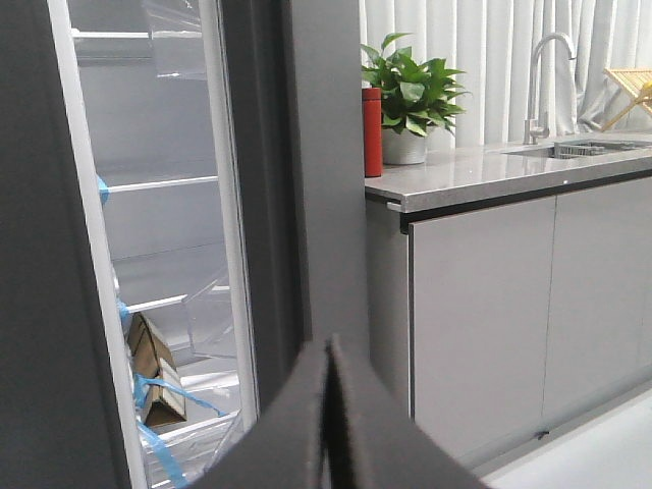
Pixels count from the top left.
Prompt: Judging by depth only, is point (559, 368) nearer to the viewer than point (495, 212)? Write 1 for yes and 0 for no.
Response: 0

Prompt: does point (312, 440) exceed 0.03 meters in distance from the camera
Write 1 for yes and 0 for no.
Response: 1

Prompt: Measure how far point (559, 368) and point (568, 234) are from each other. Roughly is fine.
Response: 0.4 meters

